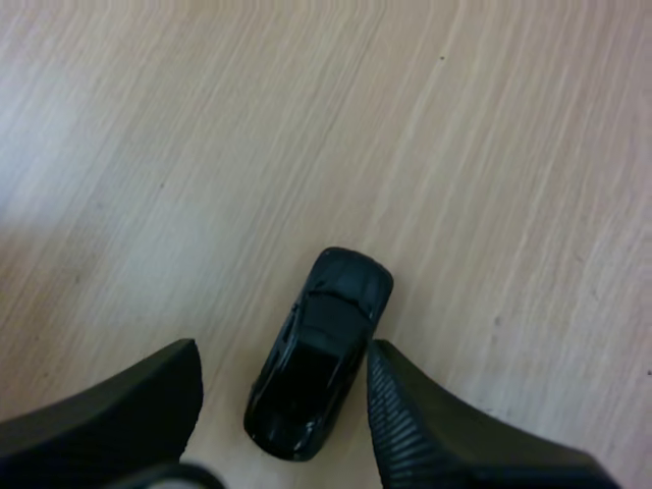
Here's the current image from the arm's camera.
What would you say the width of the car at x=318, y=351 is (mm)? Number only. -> 27
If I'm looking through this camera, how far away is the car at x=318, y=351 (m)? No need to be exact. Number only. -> 0.12
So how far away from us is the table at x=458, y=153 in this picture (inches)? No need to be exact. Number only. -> 6
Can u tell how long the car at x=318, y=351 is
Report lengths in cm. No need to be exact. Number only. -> 7
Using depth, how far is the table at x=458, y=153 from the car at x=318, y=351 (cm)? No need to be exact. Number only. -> 9
